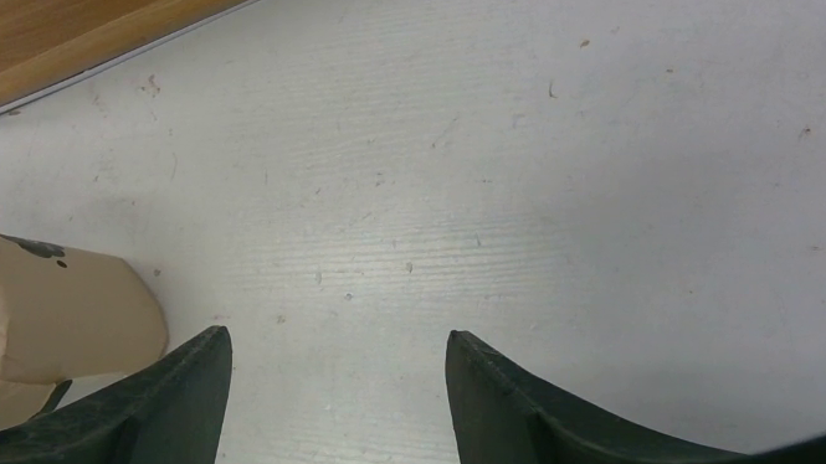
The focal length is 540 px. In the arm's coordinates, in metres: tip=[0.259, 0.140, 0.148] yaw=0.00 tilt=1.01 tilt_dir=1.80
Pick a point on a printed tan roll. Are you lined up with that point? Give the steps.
Printed tan roll: at (27, 314)
Going straight down, the gripper lands at: (434, 331)
Gap right in the image ≈ -0.174 m
Gap up in the image ≈ 0.008 m
Image right, in the arm's axes = (cos(yaw), sin(yaw)) = (cos(0.00), sin(0.00)) = (1.000, 0.000)
Image up, in the arm's axes = (-sin(yaw), cos(yaw)) = (0.000, 1.000)
Move = gap right · image right + gap up · image up = -0.174 · (1.000, 0.000) + 0.008 · (0.000, 1.000) = (-0.174, 0.008) m
Target = tip + move = (0.259, 0.140) + (-0.174, 0.008) = (0.085, 0.148) m
Length of the move = √((-0.174)² + 0.008²) = 0.174 m
Lined up (within 0.02 m)? 0.174 ≥ 0.02, so no
